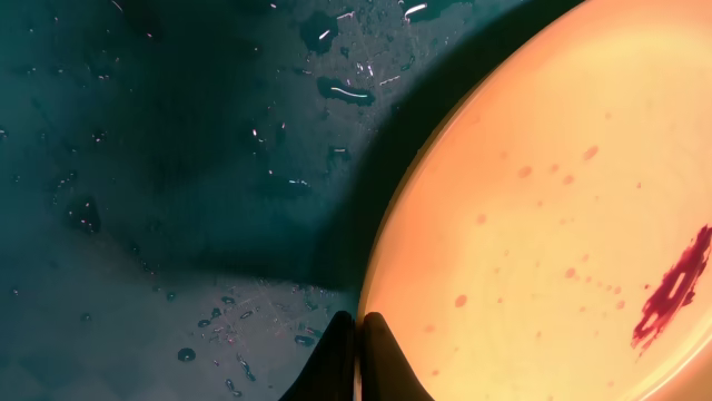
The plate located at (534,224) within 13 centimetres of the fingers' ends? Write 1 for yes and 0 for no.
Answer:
1
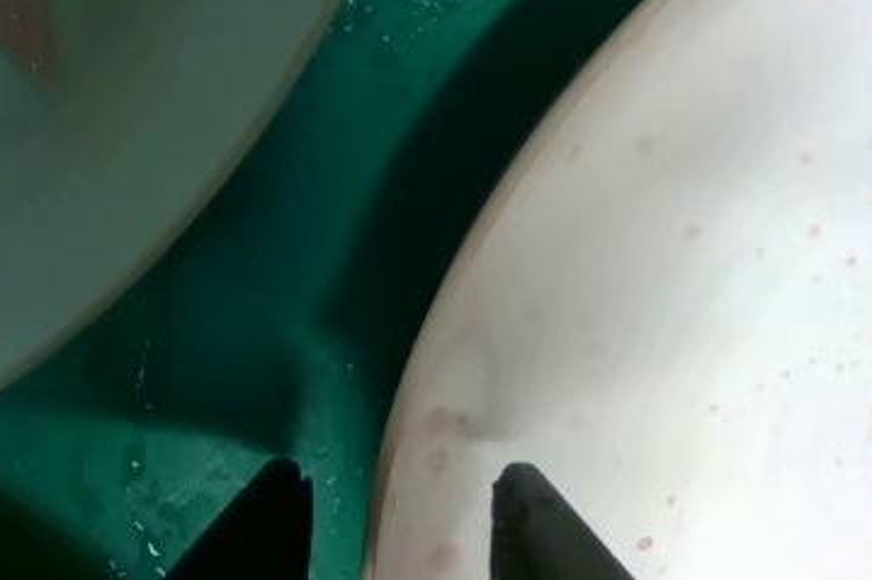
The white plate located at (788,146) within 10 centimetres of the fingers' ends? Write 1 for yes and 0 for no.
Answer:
1
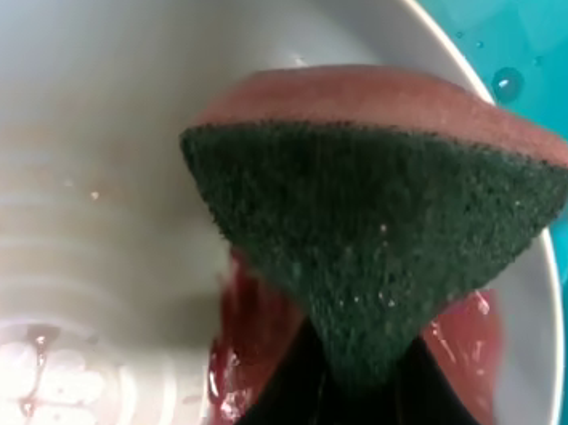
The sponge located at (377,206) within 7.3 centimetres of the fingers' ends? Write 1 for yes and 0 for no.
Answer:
1
